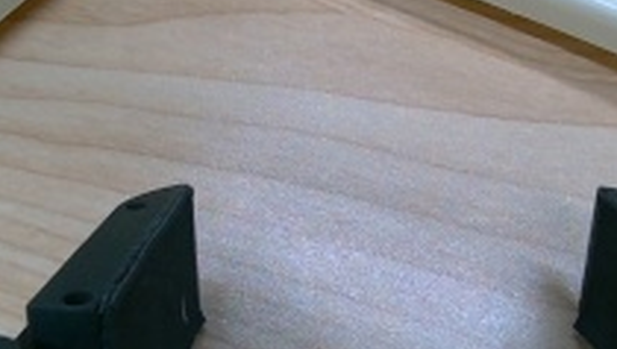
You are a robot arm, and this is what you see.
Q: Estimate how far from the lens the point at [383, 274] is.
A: Roughly 109 millimetres
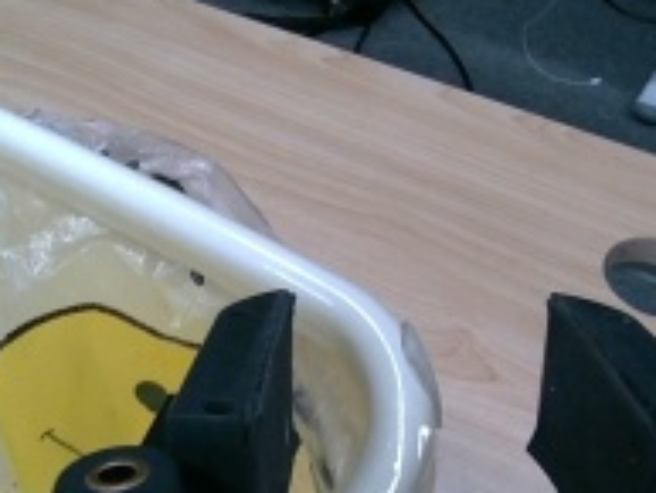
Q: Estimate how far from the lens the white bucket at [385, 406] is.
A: Roughly 95 millimetres
